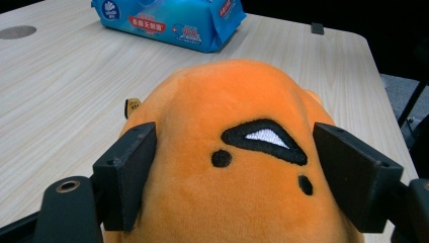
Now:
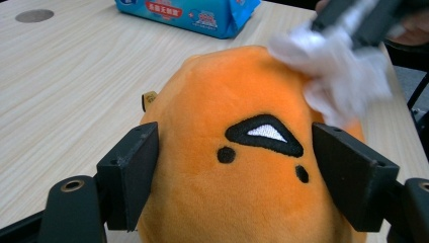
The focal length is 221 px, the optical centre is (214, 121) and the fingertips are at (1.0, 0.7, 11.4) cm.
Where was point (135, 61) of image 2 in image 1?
[115, 77]
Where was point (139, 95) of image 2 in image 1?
[116, 111]
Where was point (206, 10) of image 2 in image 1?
[190, 25]
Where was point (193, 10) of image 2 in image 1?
[177, 25]
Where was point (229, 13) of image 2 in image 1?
[212, 27]
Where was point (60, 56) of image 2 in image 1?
[37, 73]
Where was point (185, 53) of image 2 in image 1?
[168, 68]
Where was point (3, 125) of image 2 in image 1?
out of view
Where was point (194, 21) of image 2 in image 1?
[178, 36]
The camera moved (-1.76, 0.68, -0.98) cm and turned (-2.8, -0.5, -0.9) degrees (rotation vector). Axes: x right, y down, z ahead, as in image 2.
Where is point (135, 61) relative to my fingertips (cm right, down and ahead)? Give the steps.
Match in image 1: (115, 77)
Lens distortion: small
With the camera's turn undone = (115, 77) rotated by (2.8, 0.5, 0.9) degrees = (117, 64)
Shift in x = 117 − 135 = -18 px
Pixels from centre = 117 − 214 = -97 px
Depth = (focal length × move right − pixels from centre × move ahead) / shift = (221 × (-1.76) − (-97) × (-0.98)) / (-18) = (-388.96 − 95.06) / (-18) = -484.02 / (-18) = 26.9 cm
Right of the camera ≈ -9.8 cm
Down from the camera ≈ -7.4 cm
From the fingertips = (right, down, depth) − fingertips = (-9.8, -7.4, 26.9) − (1.0, 0.7, 11.4) = (-10.8, -8.1, 15.5) cm
Between the fingers? no
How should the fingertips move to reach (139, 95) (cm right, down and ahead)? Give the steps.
Match in image 1: (116, 111)
Lens distortion: small
With the camera's turn undone = (116, 111) rotated by (2.8, 0.5, 0.9) degrees = (118, 99)
Shift in x = 118 − 139 = -21 px
Pixels from centre = 118 − 214 = -96 px
Depth = (focal length × move right − pixels from centre × move ahead) / shift = (221 × (-1.76) − (-96) × (-0.98)) / (-21) = (-388.96 − 94.08) / (-21) = -483.04 / (-21) = 23.0 cm
Right of the camera = (x − centre x) × depth / focal length = (139 − 214) × 23.0 / 221 = -7.8 cm
Down from the camera = (y − centre y) × depth / focal length = (95 − 121) × 23.0 / 221 = -2.7 cm
From the fingertips = (right, down, depth) − fingertips = (-7.8, -2.7, 23.0) − (1.0, 0.7, 11.4) = (-8.8, -3.4, 11.6) cm
Between the fingers? no
